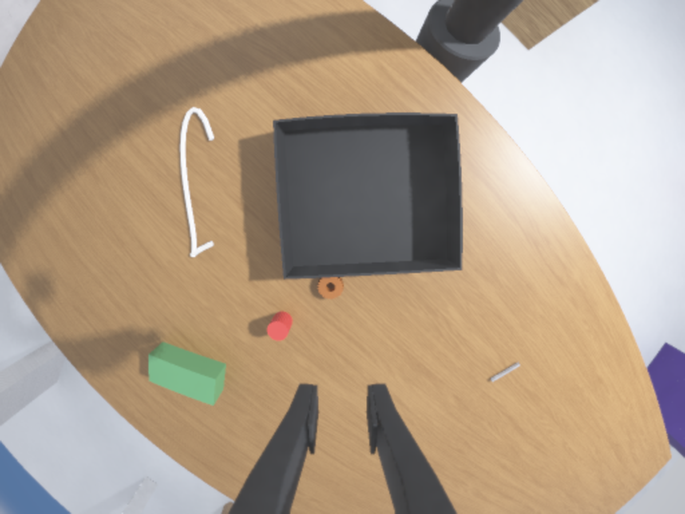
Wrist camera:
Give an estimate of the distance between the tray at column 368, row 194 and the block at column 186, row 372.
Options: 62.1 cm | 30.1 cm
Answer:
30.1 cm
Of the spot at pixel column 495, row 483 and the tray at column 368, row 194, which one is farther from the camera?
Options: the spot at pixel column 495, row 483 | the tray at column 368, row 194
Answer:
the spot at pixel column 495, row 483
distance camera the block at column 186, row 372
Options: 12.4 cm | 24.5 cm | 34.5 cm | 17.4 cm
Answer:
34.5 cm
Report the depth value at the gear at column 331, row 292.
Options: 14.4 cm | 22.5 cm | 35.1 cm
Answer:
35.1 cm
